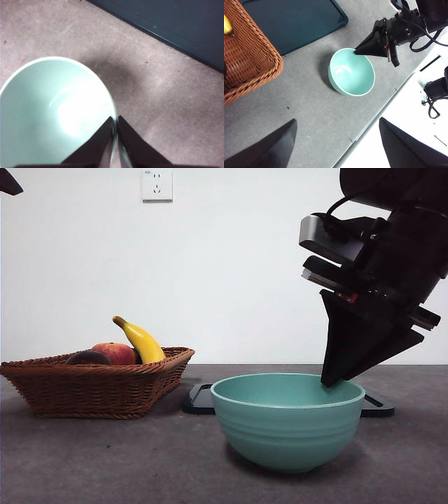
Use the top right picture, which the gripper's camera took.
The straight-line distance between the gripper tips and the bowl at (351, 71) is 317mm.
Seen from the wrist camera, the basket at (252, 59) sits off the gripper axis vertically, at 4mm up.
To line the gripper up with the basket at (252, 59), it needs to move 176mm left.
Ignoring sideways offset, the basket at (252, 59) is ahead of the fingertips along the tool axis by 216mm.
